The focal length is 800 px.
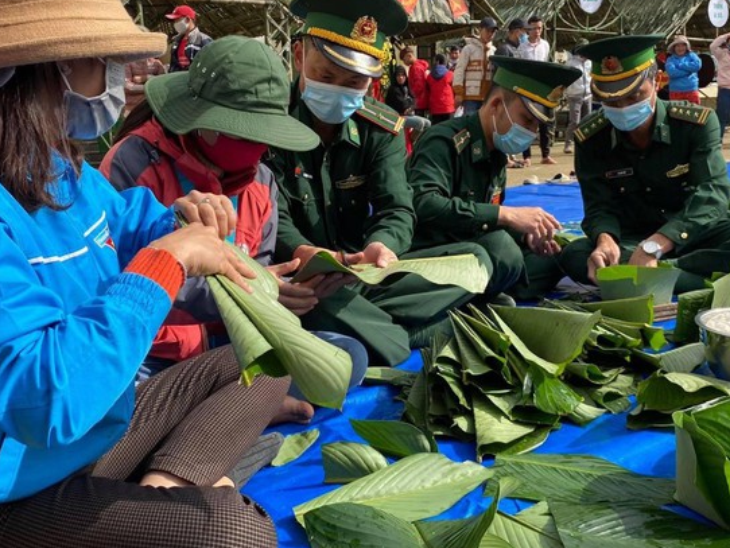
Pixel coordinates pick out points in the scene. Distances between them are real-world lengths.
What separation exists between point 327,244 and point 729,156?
801 centimetres

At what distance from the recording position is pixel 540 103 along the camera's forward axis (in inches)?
127

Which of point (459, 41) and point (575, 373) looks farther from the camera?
point (459, 41)

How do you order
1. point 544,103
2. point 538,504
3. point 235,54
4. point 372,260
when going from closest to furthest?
point 538,504
point 235,54
point 372,260
point 544,103

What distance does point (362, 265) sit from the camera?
2.43 meters

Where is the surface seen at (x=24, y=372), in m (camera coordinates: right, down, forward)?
(-0.48, 0.14, 1.15)

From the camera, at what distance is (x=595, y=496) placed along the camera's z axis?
1687 millimetres

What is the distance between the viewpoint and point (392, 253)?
2.67 metres

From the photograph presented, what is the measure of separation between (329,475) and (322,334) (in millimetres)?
531

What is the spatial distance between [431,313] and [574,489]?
1.22m

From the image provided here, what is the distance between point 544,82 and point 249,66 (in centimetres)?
149

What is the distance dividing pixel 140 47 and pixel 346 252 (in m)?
1.80

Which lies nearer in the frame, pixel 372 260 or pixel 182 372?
pixel 182 372

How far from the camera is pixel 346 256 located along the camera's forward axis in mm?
2734

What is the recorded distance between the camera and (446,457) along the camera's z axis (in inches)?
73.4

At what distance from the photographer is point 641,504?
1641 millimetres

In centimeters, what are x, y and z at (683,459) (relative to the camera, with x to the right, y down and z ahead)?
(66, 38, 162)

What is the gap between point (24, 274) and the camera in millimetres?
1229

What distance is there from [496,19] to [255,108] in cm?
1097

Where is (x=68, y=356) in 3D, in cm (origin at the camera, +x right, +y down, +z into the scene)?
(-43, 12, 118)

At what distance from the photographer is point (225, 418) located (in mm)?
1824

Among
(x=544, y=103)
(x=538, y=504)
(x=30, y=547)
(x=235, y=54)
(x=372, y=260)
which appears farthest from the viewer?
(x=544, y=103)

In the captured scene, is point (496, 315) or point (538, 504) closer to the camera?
point (538, 504)
